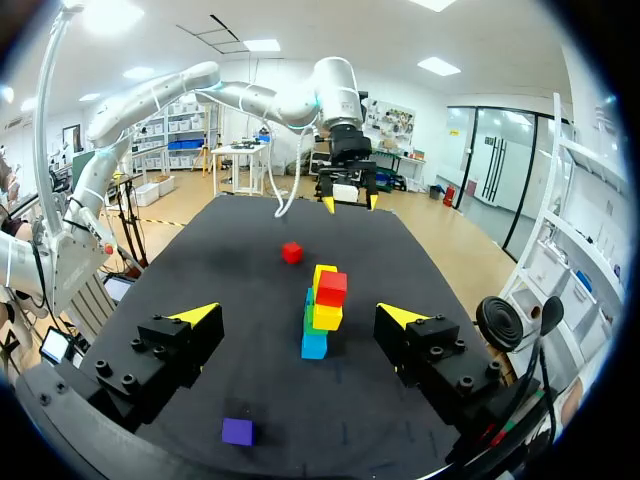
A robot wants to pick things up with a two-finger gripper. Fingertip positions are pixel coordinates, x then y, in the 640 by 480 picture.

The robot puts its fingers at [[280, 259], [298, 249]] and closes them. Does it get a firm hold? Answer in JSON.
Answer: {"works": true}

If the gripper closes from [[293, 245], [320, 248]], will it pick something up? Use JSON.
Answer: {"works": false, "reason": "misses"}

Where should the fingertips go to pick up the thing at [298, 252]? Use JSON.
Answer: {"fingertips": [[277, 254], [306, 256]]}

